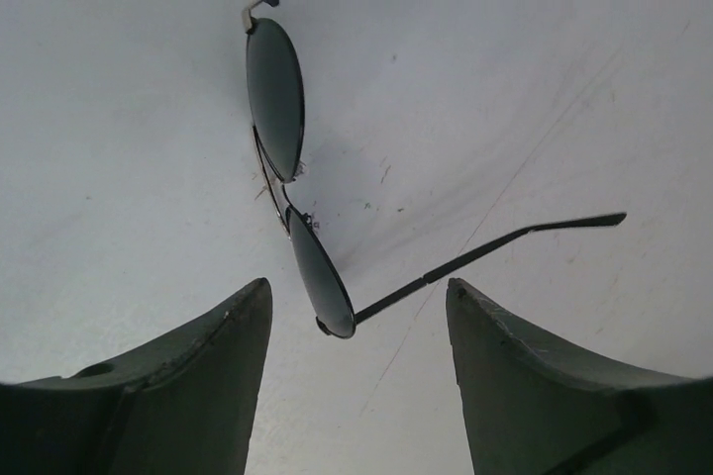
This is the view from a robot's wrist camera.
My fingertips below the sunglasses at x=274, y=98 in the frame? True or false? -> true
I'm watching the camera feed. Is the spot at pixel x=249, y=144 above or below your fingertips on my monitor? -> above
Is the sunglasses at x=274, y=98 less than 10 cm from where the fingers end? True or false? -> true
